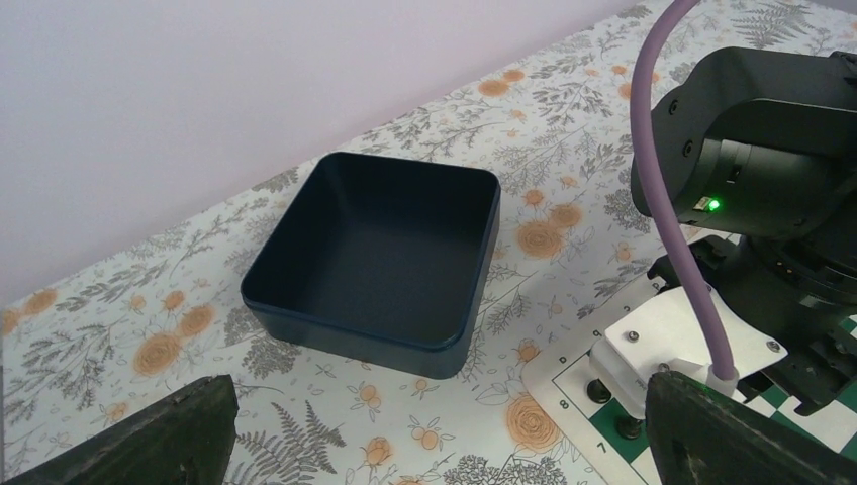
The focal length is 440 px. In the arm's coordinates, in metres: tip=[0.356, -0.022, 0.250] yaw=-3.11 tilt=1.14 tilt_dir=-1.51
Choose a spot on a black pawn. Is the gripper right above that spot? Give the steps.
Black pawn: pixel (632, 429)
Spot straight below the gripper: below the image
Gap right in the image ≈ 0.115 m
Gap up in the image ≈ 0.059 m
Image right, in the arm's axes = (cos(yaw), sin(yaw)) = (cos(-3.11), sin(-3.11)) = (-1.000, -0.032)
Image up, in the arm's axes = (-sin(yaw), cos(yaw)) = (0.032, -1.000)
Move = gap right · image right + gap up · image up = 0.115 · (-1.000, -0.032) + 0.059 · (0.032, -1.000) = (-0.113, -0.063) m
Target = tip + move = (0.356, -0.022) + (-0.113, -0.063) = (0.243, -0.085) m
Distance to move = √((-0.113)² + (-0.063)²) = 0.129 m
Lined up (within 0.02 m)? 0.129 ≥ 0.02, so no
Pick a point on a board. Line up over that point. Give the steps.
Board: pixel (558, 374)
Spot straight below the gripper: below the image
Gap right in the image ≈ 0.072 m
Gap up in the image ≈ 0.104 m
Image right, in the arm's axes = (cos(yaw), sin(yaw)) = (cos(-3.11), sin(-3.11)) = (-1.000, -0.032)
Image up, in the arm's axes = (-sin(yaw), cos(yaw)) = (0.032, -1.000)
Move = gap right · image right + gap up · image up = 0.072 · (-1.000, -0.032) + 0.104 · (0.032, -1.000) = (-0.069, -0.106) m
Target = tip + move = (0.356, -0.022) + (-0.069, -0.106) = (0.287, -0.128) m
Distance to move = √((-0.069)² + (-0.106)²) = 0.126 m
Lined up to begin with (within 0.02 m)? 0.126 ≥ 0.02, so no
